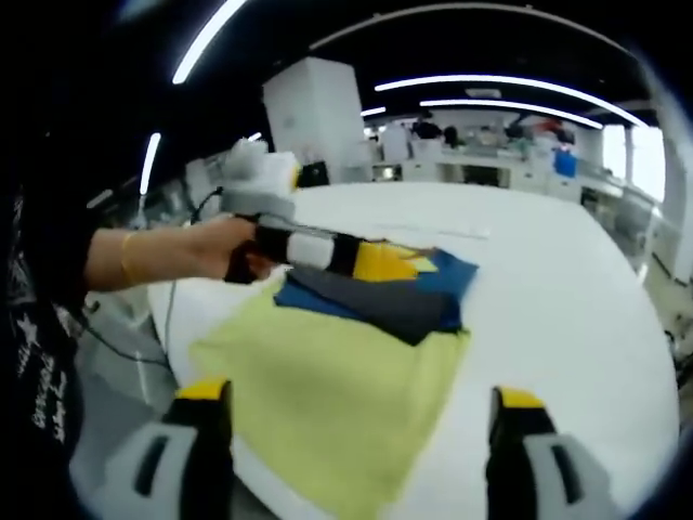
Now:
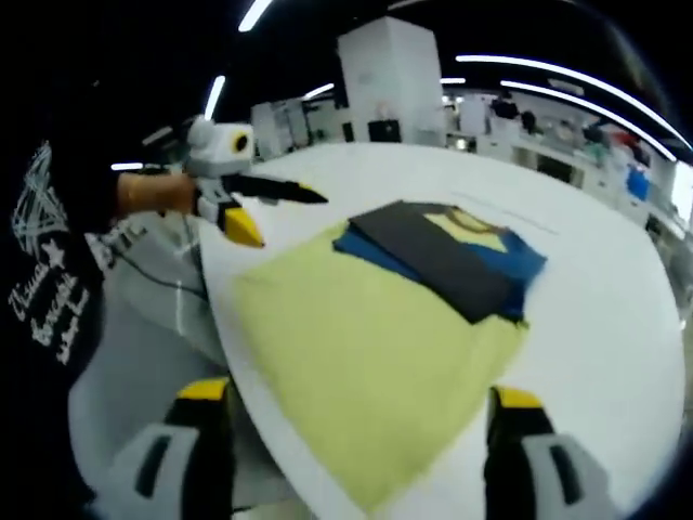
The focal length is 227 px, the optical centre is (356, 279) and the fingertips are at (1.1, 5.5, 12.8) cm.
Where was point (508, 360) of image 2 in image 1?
[453, 370]
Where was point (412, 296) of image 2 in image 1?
[353, 333]
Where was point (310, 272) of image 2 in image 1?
[257, 329]
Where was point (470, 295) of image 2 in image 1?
[407, 319]
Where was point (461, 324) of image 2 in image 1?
[403, 348]
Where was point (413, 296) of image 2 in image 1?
[354, 333]
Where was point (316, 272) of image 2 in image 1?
[263, 328]
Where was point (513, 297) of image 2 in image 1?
[449, 310]
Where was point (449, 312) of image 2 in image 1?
[390, 340]
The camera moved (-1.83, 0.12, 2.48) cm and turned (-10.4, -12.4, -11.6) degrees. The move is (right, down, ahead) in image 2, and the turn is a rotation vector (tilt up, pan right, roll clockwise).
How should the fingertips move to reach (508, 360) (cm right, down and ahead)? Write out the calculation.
Same point in image 1: (453, 370)
Lens distortion: too large to triangulate
Depth by eye ≈ 18.4 cm
Right of the camera ≈ 15.5 cm
Down from the camera ≈ 8.2 cm
From the fingertips = (right, down, depth) - fingertips = (15.5, 8.2, 18.4) - (1.1, 5.5, 12.8) = (14.4, 2.7, 5.6) cm
If I closed now, would that point be between the fingertips? no
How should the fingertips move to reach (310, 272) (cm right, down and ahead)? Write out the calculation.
Same point in image 1: (257, 329)
Lens distortion: small
With the camera's turn undone = (257, 329) rotated by (10.4, 12.4, 11.6) degrees = (309, 271)
Shift in x = 309 - 310 = -1 px, too small to triangulate
Depth by eye ≈ 33.8 cm
Right of the camera ≈ -7.0 cm
Down from the camera ≈ -1.1 cm
From the fingertips = (right, down, depth) - fingertips = (-7.0, -1.1, 33.8) - (1.1, 5.5, 12.8) = (-8.1, -6.6, 21.0) cm
If I closed now, would that point be between the fingertips? no
